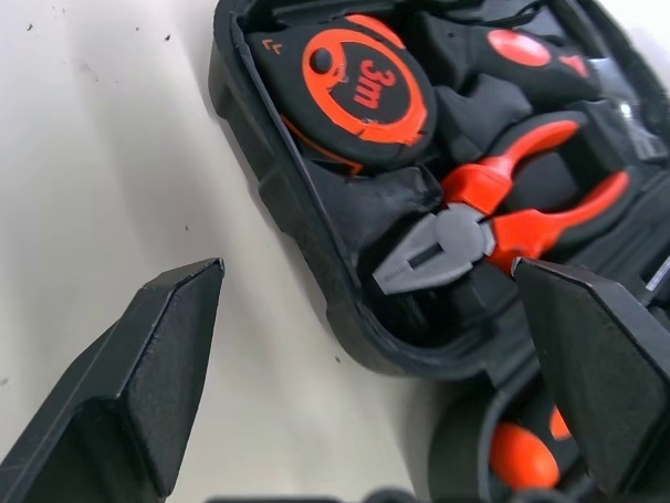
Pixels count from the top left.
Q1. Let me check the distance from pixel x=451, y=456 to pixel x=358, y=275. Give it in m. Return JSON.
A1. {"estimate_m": 0.062}

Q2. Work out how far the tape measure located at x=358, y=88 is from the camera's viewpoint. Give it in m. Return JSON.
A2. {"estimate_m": 0.146}

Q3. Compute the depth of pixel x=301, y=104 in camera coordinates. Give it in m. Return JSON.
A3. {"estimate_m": 0.137}

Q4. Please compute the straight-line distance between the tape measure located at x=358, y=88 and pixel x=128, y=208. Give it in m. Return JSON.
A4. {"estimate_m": 0.082}

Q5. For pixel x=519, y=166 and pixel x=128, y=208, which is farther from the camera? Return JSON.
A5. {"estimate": "pixel x=519, y=166"}

